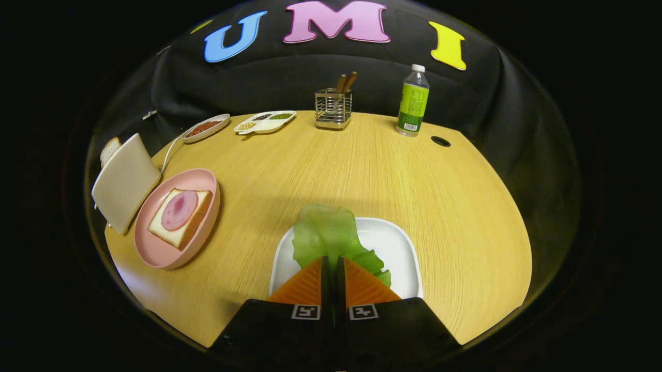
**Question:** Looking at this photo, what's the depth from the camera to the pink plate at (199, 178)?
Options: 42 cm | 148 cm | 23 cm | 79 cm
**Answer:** 23 cm

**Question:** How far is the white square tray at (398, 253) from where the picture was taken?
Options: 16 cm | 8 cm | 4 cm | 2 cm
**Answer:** 16 cm

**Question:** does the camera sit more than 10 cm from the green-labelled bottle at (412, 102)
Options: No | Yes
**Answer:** Yes

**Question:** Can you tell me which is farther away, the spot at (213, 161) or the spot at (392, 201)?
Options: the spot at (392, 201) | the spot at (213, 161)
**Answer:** the spot at (213, 161)

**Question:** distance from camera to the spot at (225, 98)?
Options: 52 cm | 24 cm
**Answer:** 52 cm

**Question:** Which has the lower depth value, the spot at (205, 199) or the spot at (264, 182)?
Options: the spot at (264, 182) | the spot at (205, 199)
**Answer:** the spot at (205, 199)

